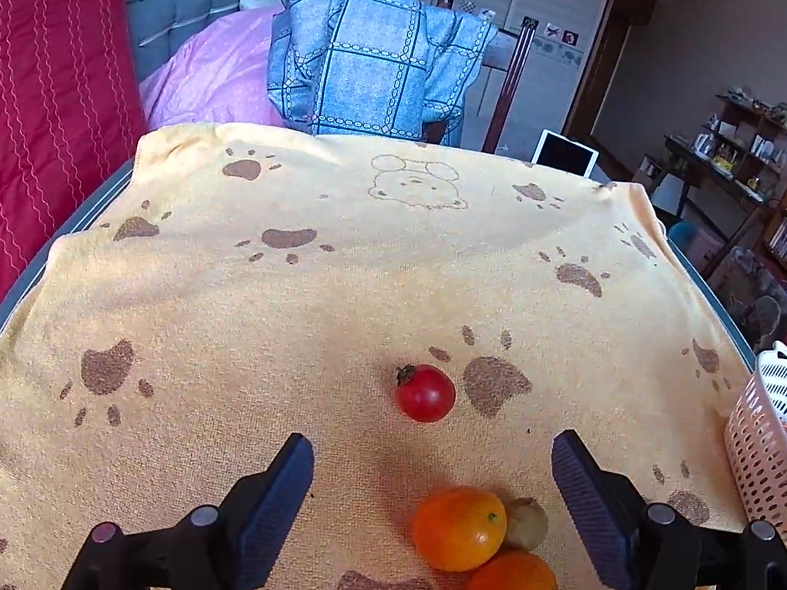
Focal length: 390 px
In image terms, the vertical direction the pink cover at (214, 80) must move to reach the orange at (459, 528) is down.
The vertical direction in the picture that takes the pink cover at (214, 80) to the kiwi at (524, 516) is down.
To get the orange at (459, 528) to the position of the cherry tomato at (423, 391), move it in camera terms 1 cm to the left, 4 cm up and 6 cm forward.
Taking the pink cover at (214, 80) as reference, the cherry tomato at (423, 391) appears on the right side in the photo.
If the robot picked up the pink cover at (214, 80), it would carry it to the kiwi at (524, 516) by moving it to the right in the frame.
